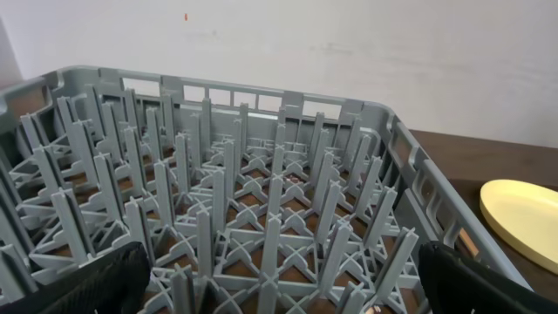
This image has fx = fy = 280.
- The grey dish rack @ x=253, y=235 right of the gripper? Write 1 for yes and 0 for no.
- 0
- If I'm looking through this camera, how far away is the grey dish rack @ x=253, y=235?
- 0.297 meters
